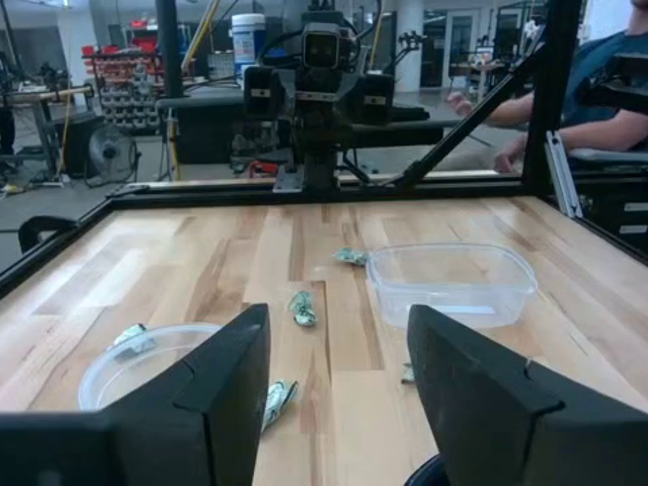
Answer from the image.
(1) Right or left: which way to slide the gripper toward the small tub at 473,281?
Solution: right
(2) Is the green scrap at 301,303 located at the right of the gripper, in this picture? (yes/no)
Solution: no
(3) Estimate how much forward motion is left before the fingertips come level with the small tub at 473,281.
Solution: 32.7 centimetres
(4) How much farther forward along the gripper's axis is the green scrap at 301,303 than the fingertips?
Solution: 28.4 centimetres
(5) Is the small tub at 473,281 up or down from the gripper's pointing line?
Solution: down
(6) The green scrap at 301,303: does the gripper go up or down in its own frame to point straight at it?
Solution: down
